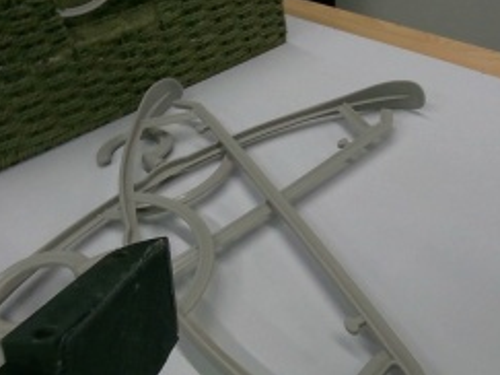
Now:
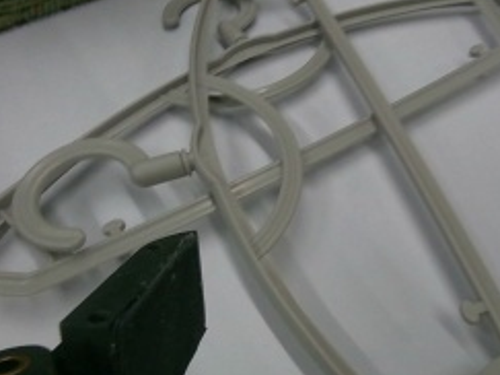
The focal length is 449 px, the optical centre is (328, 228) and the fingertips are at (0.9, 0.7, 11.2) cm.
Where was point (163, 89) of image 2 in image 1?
[100, 209]
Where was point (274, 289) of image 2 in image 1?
[197, 336]
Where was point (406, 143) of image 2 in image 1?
[294, 216]
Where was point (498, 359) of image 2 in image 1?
[377, 355]
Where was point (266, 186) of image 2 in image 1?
[187, 266]
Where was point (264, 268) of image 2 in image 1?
[188, 323]
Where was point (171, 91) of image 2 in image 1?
[106, 210]
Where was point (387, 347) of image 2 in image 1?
[294, 366]
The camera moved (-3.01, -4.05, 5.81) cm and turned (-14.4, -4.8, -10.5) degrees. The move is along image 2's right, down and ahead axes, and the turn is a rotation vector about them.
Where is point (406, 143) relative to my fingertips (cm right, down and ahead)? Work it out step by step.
In image 1: (294, 216)
Lens distortion: small
Corrected for the turn = (294, 216) rotated by (14.4, 4.8, 10.5) degrees = (345, 98)
Disparity in x = 345 - 406 = -61 px
Pixels from centre = 345 - 328 = 17 px
Depth = (focal length * move right - pixels from centre * move ahead) / disparity = (449 * (-3.01) - 17 * 5.81) / (-61) = (-1351.49 - 98.77) / (-61) = -1450.26 / (-61) = 23.8 cm
Right of the camera = (x - centre x) * depth / focal length = (406 - 328) * 23.8 / 449 = 4.1 cm
Down from the camera = (y - centre y) * depth / focal length = (143 - 228) * 23.8 / 449 = -4.5 cm
Offset = (right, down, depth) - fingertips = (4.1, -4.5, 23.8) - (0.9, 0.7, 11.2) = (3.2, -5.2, 12.6) cm
Between the fingers? no
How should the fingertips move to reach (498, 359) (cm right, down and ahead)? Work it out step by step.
In image 1: (377, 355)
Lens distortion: small
Corrected for the turn = (377, 355) rotated by (14.4, 4.8, 10.5) degrees = (399, 250)
Disparity in y = 250 - 359 = -109 px
Pixels from centre = 250 - 228 = 22 px
Depth = (focal length * move down - pixels from centre * move ahead) / disparity = (449 * (-4.05) - 22 * 5.81) / (-109) = (-1818.45 - 127.82) / (-109) = -1946.27 / (-109) = 17.9 cm
Right of the camera = (x - centre x) * depth / focal length = (498 - 328) * 17.9 / 449 = 6.8 cm
Down from the camera = (y - centre y) * depth / focal length = (359 - 228) * 17.9 / 449 = 5.2 cm
Offset = (right, down, depth) - fingertips = (6.8, 5.2, 17.9) - (0.9, 0.7, 11.2) = (5.9, 4.5, 6.7) cm
Between the fingers? no
